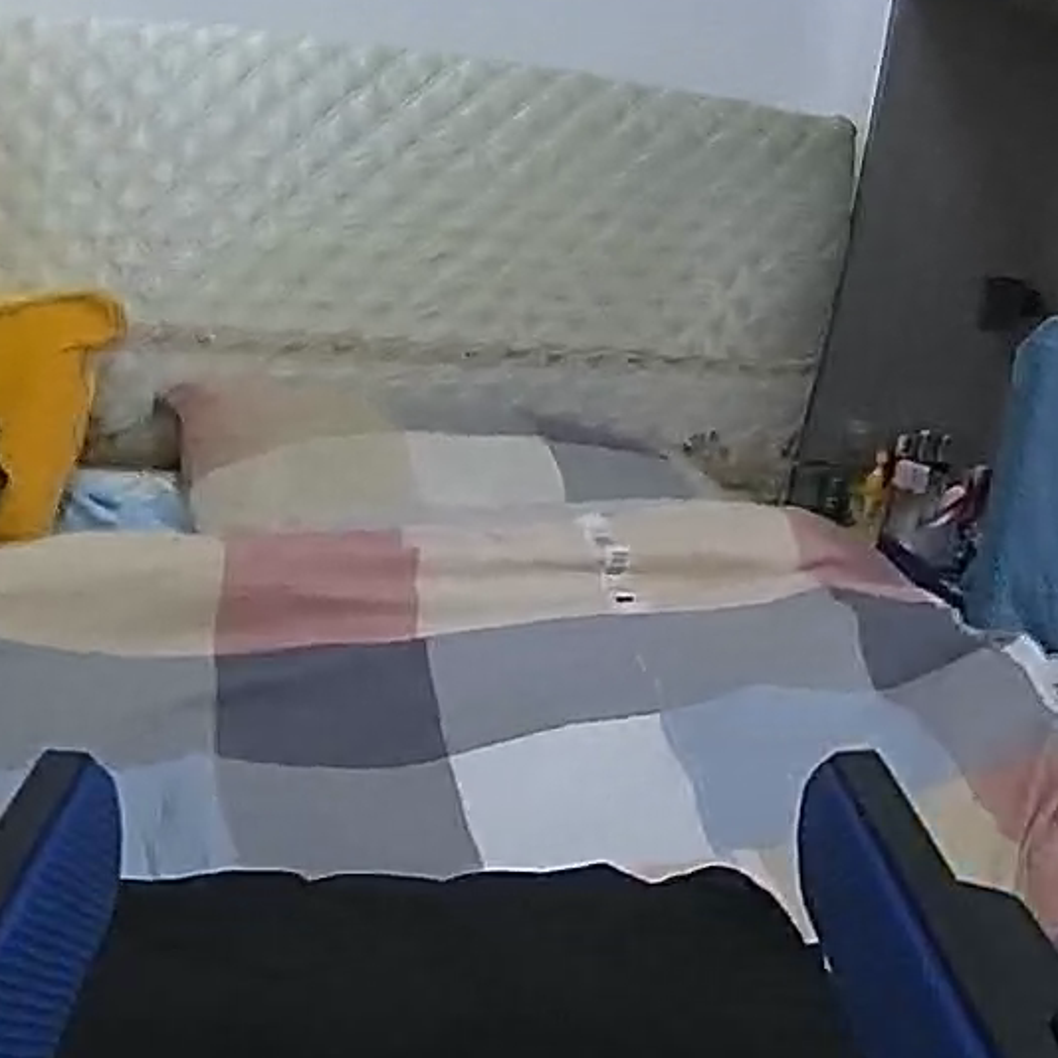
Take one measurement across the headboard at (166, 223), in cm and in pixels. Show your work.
True span ≈ 37.4 cm
Edge pixels: (146, 345), (200, 29)
Span in pixels = √((200 - 146)² + (345 - 29)²) = 321 px
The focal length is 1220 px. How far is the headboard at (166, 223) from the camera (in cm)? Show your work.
Depth = focal length · true span / span in pixels = 1220 · 37.4 / 321 = 142.1 cm
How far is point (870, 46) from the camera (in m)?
1.620
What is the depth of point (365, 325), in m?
1.465
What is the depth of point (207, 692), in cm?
94.3
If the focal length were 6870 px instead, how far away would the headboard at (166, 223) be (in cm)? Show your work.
Depth = focal length · true span / span in pixels = 6870 · 37.4 / 321 = 800.4 cm
